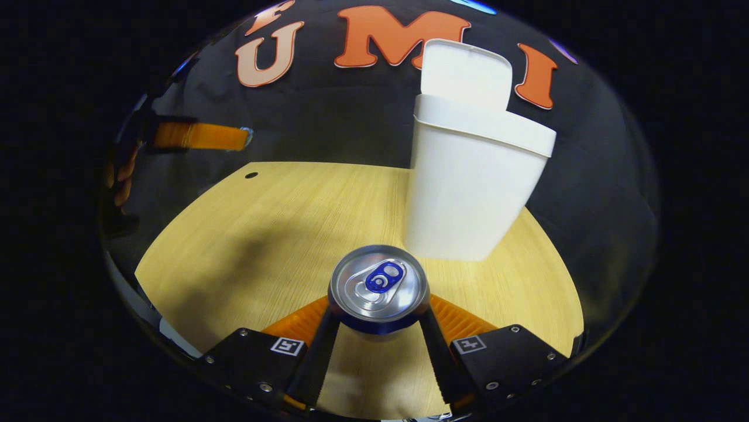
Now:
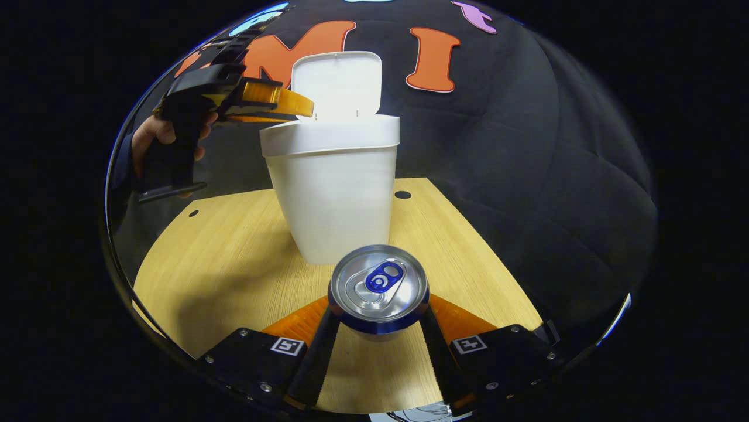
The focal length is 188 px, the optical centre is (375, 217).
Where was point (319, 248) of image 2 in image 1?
[436, 240]
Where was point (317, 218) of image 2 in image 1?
[457, 208]
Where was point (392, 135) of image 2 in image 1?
[550, 147]
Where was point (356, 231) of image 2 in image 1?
[484, 228]
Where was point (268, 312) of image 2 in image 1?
hidden
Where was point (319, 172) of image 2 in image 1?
[487, 160]
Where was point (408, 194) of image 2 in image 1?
hidden
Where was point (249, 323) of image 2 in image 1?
hidden
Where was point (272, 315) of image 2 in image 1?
hidden
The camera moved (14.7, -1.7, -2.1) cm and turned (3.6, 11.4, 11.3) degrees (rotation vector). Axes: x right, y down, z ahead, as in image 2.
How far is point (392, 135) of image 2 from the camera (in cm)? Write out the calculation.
In image 1: (550, 147)
Lens distortion: too large to triangulate
Depth by eye ≈ 21.6 cm
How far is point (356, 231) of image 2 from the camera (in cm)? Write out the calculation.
In image 1: (484, 228)
Lens distortion: too large to triangulate
Depth by eye ≈ 30.2 cm
